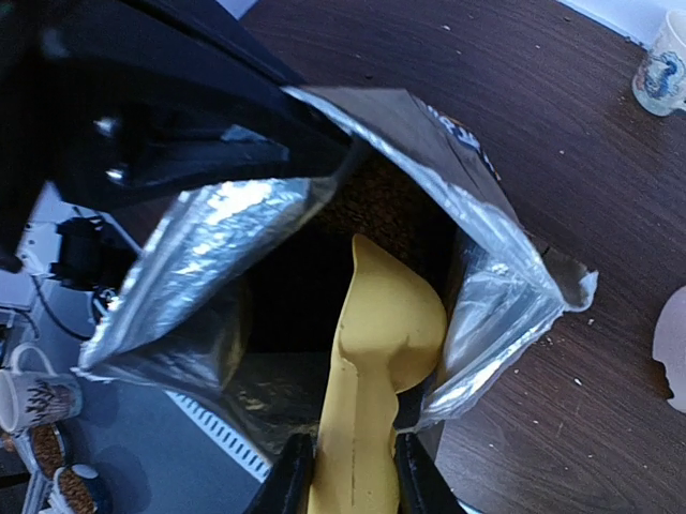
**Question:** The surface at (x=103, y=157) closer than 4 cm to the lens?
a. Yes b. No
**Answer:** b. No

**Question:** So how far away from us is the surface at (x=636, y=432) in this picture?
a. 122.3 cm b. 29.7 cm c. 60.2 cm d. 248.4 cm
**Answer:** b. 29.7 cm

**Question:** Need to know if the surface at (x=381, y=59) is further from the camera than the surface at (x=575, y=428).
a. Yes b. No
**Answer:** a. Yes

